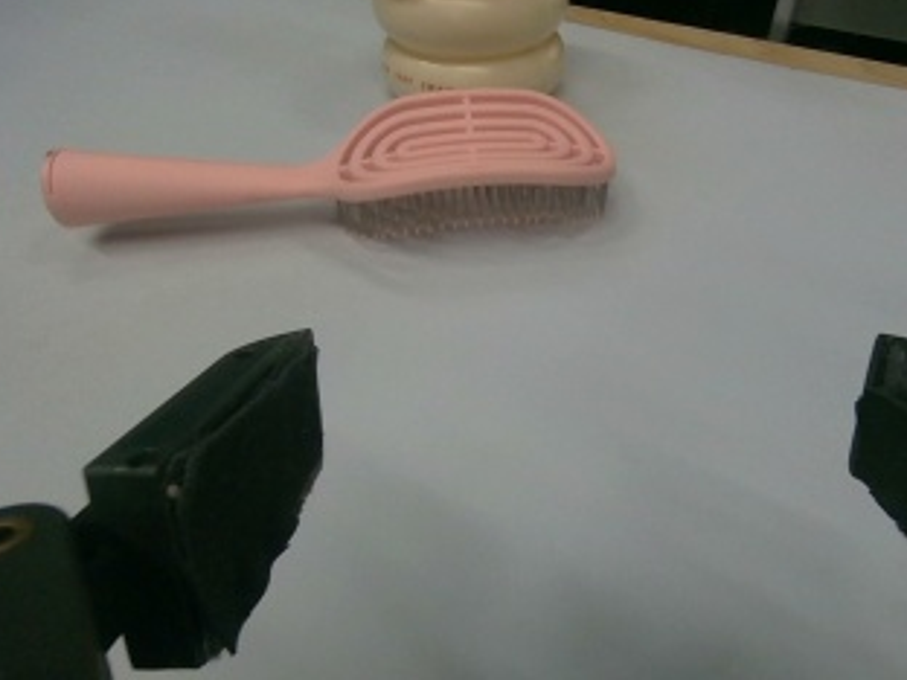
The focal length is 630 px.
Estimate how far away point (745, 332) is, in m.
0.222
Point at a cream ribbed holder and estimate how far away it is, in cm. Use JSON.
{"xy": [475, 36], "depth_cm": 30.5}
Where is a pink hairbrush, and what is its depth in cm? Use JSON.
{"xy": [469, 158], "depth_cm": 24.3}
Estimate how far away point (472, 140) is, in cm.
25.8
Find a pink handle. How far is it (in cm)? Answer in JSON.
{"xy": [100, 187], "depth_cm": 24.1}
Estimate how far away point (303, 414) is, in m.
0.084
